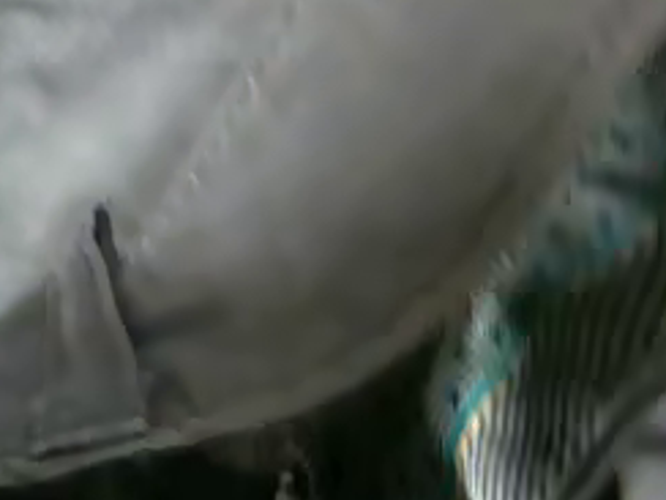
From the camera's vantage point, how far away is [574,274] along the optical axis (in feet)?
0.372

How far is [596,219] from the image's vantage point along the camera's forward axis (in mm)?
113

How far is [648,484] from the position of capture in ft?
0.375

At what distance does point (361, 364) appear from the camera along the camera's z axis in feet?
0.356

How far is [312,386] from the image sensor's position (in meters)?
0.106

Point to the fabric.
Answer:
(25, 80)

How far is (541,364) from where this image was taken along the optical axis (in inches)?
4.49

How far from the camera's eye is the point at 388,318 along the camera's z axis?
0.357 ft
